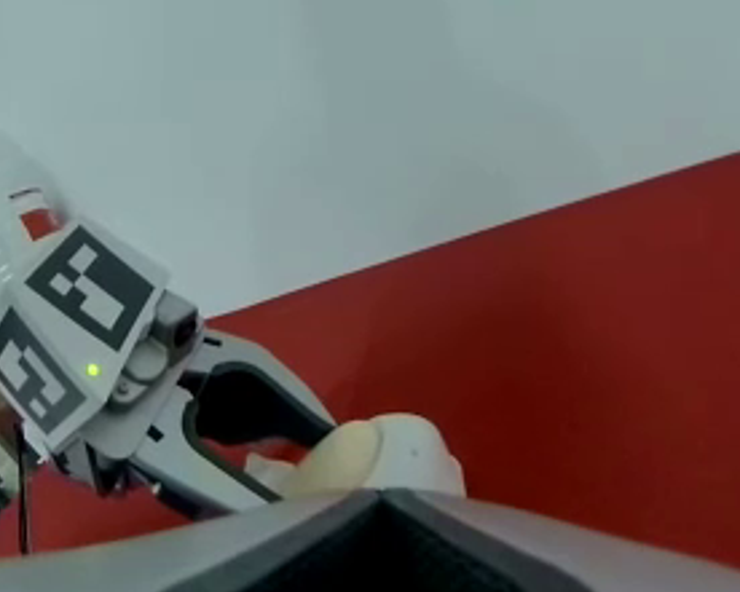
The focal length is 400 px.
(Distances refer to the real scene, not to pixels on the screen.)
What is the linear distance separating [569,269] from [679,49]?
0.395m

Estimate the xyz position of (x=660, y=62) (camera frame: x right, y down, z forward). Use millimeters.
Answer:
(420, -335, 461)

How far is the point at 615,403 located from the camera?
255 mm

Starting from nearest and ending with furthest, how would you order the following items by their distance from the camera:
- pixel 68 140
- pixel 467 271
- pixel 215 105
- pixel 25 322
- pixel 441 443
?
pixel 25 322, pixel 441 443, pixel 467 271, pixel 215 105, pixel 68 140

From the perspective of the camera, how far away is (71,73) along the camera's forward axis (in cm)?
60.0

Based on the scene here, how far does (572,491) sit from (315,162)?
1.850ft

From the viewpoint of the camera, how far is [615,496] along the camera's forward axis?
0.653ft

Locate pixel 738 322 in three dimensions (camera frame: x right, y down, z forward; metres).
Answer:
(0.287, 0.022, 0.251)

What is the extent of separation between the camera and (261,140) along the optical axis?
2.025ft

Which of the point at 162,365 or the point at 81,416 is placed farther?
the point at 162,365

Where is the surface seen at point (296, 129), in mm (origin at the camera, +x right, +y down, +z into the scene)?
(-116, -261, 602)

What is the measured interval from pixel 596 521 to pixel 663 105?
0.590m

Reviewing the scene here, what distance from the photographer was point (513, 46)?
0.497 m

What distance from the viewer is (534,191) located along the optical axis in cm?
58.7

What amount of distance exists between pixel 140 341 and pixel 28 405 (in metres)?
0.063

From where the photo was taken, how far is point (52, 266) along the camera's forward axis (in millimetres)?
161

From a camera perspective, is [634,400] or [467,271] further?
[467,271]

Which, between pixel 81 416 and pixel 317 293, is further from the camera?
pixel 317 293

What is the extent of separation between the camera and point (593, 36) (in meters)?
0.467

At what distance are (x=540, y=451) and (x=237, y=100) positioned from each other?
0.629 meters

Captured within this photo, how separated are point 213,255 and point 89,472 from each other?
23.38 inches

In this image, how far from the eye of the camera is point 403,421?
22.2cm

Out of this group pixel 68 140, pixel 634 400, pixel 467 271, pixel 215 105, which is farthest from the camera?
pixel 68 140
